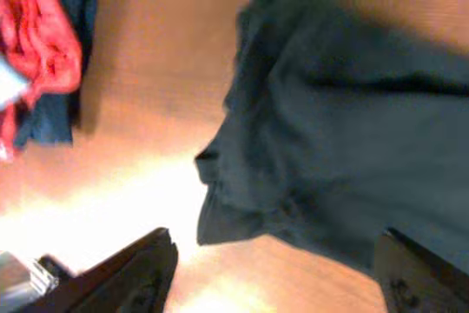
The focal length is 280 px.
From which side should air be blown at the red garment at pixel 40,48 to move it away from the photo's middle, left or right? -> right
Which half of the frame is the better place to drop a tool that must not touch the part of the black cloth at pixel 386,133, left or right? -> left
